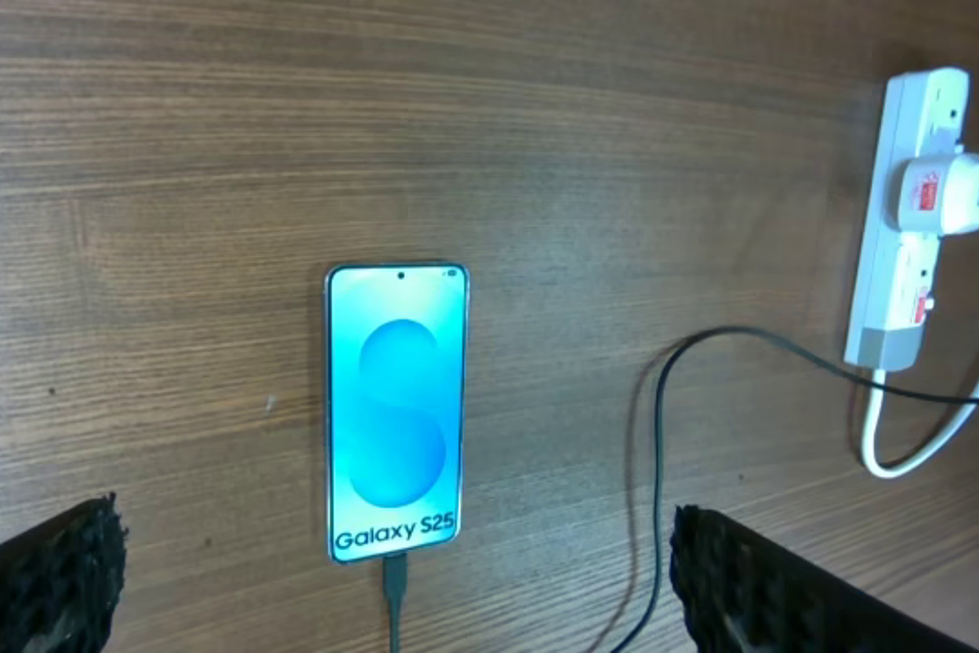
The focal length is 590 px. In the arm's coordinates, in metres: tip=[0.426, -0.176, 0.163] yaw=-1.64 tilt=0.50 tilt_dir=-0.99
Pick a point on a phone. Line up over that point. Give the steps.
Phone: at (397, 302)
Where the gripper would land: (245, 345)
Offset right in the image ≈ 0.068 m
Offset up in the image ≈ 0.017 m
Image right, in the arm's axes = (cos(yaw), sin(yaw)) = (cos(-1.64), sin(-1.64)) = (-0.069, -0.998)
Image up, in the arm's axes = (-sin(yaw), cos(yaw)) = (0.998, -0.069)
Move = offset right × image right + offset up × image up = 0.068 × (-0.069, -0.998) + 0.017 × (0.998, -0.069) = (0.012, -0.069) m
New position = tip + move = (0.426, -0.176) + (0.012, -0.069) = (0.438, -0.245) m
Distance to move = √(0.012² + (-0.069)²) = 0.070 m
Lined up before the move (within 0.02 m)? 0.070 ≥ 0.02, so no
